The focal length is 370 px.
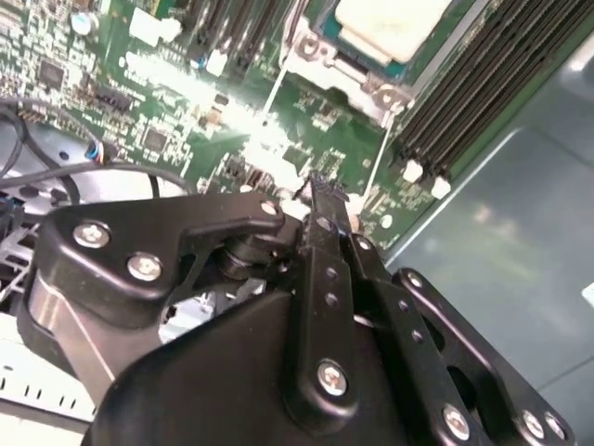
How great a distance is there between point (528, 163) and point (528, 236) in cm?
4.1

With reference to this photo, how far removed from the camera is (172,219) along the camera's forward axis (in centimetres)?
8.7

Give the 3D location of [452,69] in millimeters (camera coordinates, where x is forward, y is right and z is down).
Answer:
(183, 79, -76)

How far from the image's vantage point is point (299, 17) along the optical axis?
170mm

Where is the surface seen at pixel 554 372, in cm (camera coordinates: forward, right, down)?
(27.9, 19.9, 11.6)

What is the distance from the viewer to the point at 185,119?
0.657 feet

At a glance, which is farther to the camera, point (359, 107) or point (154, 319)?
point (359, 107)

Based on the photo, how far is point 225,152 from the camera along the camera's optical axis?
21.1cm

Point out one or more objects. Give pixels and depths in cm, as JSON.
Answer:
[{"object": "silvery cpu cover", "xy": [320, 54], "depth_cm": 17.6}]

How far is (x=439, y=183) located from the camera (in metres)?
0.20

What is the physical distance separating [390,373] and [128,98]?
0.607ft

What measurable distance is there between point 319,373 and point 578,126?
0.560 feet

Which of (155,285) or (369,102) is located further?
(369,102)

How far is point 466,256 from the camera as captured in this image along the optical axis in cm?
18.8

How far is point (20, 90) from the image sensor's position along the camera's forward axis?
192 mm

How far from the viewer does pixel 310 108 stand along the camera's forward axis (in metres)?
0.20

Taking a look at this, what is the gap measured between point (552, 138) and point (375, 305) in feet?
0.46

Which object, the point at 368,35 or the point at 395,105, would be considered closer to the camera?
the point at 368,35
